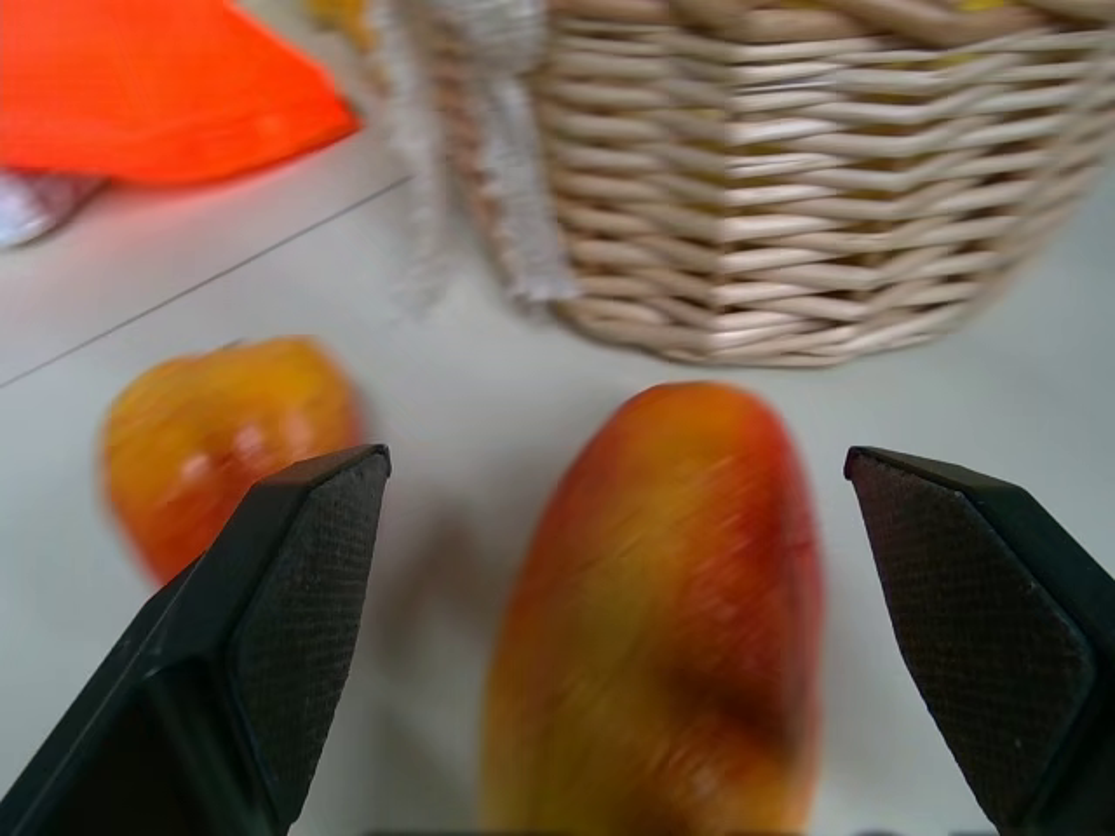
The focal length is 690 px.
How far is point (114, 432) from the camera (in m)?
0.14
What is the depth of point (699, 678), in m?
0.09
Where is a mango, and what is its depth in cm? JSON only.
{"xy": [671, 610], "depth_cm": 9.9}
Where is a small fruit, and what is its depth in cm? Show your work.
Location: (218, 436)
Edge pixels: (112, 508), (326, 353)
Apparent size = √((326 - 112)² + (508 - 353)²) = 264 px
Physical size ≈ 5.5 cm
Distance = focal length · physical size / apparent size = 690 · 5.5 / 264 = 14.4 cm
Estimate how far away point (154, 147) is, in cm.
24.9
